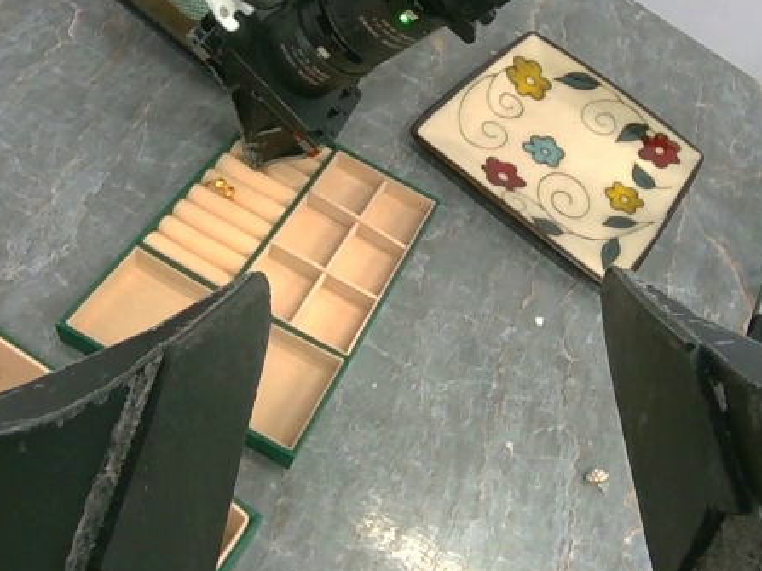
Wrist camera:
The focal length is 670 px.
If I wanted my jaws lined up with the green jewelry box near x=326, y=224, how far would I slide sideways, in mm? Left by 80 millimeters
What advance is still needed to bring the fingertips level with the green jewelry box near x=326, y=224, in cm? 21.4 centimeters
